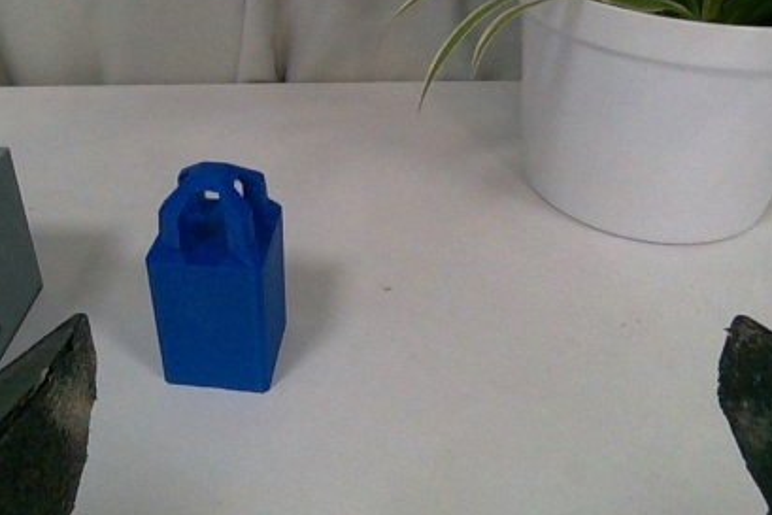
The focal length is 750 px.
How much farther forward along the gripper's pointing direction is the potted plant located at 671,106 than the fingertips? Give it in cm. 24.9 cm
In this picture, the potted plant located at 671,106 is left of the gripper or right? Right
